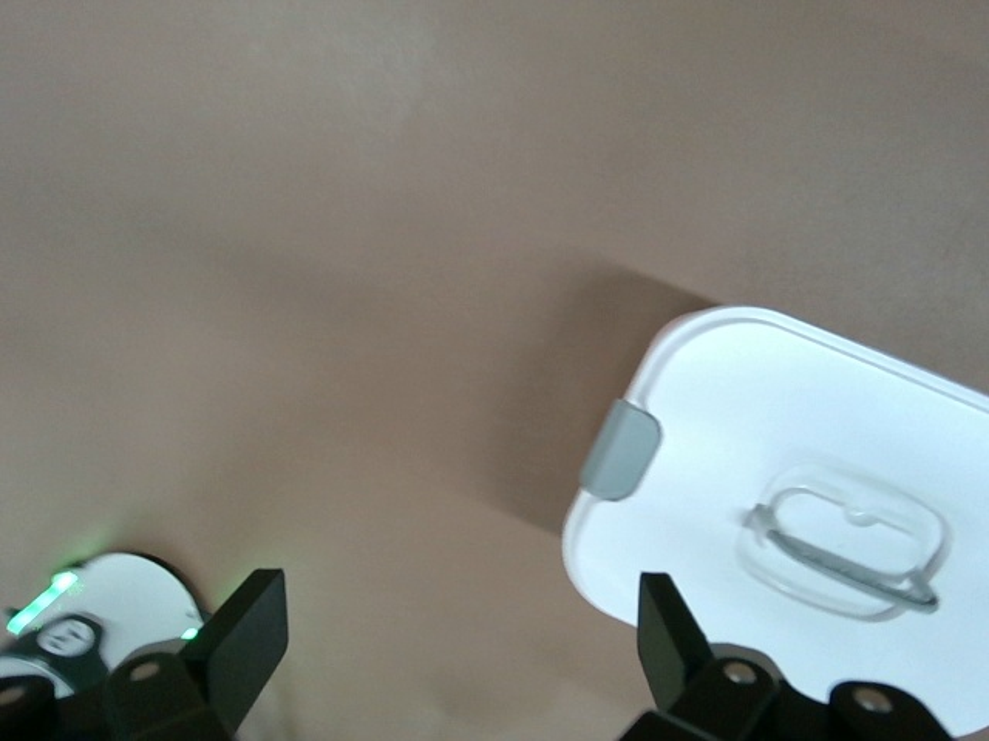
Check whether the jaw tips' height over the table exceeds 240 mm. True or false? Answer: True
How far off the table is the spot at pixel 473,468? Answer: It's 0 mm up.
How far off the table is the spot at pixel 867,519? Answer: It's 153 mm up.
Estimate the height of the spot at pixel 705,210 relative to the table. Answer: It's 0 mm up.
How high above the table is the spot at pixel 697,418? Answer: It's 157 mm up.
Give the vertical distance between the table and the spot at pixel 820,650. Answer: It's 154 mm up.
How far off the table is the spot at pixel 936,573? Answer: It's 156 mm up.
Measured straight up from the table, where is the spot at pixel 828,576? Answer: Its height is 154 mm.
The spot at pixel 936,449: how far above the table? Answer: Its height is 156 mm.
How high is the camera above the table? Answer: The camera is at 523 mm.
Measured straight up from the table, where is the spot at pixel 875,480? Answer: Its height is 154 mm.
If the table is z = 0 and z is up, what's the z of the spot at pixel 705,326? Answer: It's 154 mm up.
